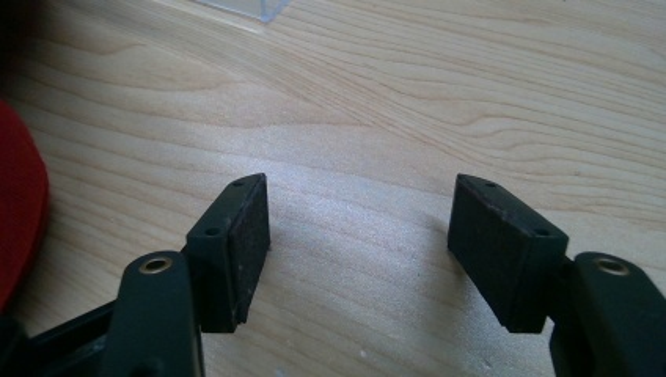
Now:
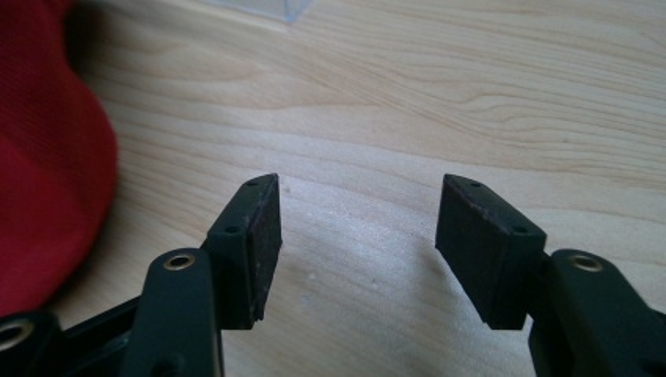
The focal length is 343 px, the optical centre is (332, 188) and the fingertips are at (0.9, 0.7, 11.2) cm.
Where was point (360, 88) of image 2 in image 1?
[347, 105]
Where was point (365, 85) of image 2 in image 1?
[353, 101]
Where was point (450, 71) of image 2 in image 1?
[448, 87]
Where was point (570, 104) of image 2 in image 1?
[581, 130]
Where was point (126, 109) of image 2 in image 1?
[68, 122]
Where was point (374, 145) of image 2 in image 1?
[363, 175]
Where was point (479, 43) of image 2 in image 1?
[480, 54]
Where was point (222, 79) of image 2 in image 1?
[186, 88]
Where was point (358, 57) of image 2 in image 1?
[345, 66]
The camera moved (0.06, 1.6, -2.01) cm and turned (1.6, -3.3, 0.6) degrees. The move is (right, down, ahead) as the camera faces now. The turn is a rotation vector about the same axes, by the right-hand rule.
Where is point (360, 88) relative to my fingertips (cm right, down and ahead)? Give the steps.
In image 1: (347, 105)
Lens distortion: small
With the camera's turn undone = (347, 105) rotated by (-1.6, 3.3, -0.6) degrees = (366, 115)
Shift in y = 115 − 88 = 27 px
Pixels from centre = 115 − 188 = -73 px
Depth = (focal length × move down − pixels from centre × move ahead) ÷ shift = (343 × 1.6 − (-73) × (-2.01)) ÷ 27 = (548.8 − 146.73) ÷ 27 = 402.07 ÷ 27 = 14.9 cm
Right of the camera = (x − centre x) × depth ÷ focal length = (360 − 332) × 14.9 ÷ 343 = 1.2 cm
Down from the camera = (y − centre y) × depth ÷ focal length = (88 − 188) × 14.9 ÷ 343 = -4.3 cm
From the fingertips = (right, down, depth) − fingertips = (1.2, -4.3, 14.9) − (0.9, 0.7, 11.2) = (0.3, -5.0, 3.7) cm
Between the fingers? no
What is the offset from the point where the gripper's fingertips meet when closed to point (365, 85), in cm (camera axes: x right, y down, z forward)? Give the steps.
In image 1: (353, 101)
Lens distortion: small
With the camera's turn undone = (353, 101) rotated by (-1.6, 3.3, -0.6) degrees = (372, 110)
Shift in y = 110 − 85 = 25 px
Pixels from centre = 110 − 188 = -78 px
Depth = (focal length × move down − pixels from centre × move ahead) ÷ shift = (343 × 1.6 − (-78) × (-2.01)) ÷ 25 = (548.8 − 156.78) ÷ 25 = 392.02 ÷ 25 = 15.7 cm
Right of the camera = (x − centre x) × depth ÷ focal length = (365 − 332) × 15.7 ÷ 343 = 1.5 cm
Down from the camera = (y − centre y) × depth ÷ focal length = (85 − 188) × 15.7 ÷ 343 = -4.7 cm
From the fingertips = (right, down, depth) − fingertips = (1.5, -4.7, 15.7) − (0.9, 0.7, 11.2) = (0.6, -5.4, 4.5) cm
Between the fingers? no
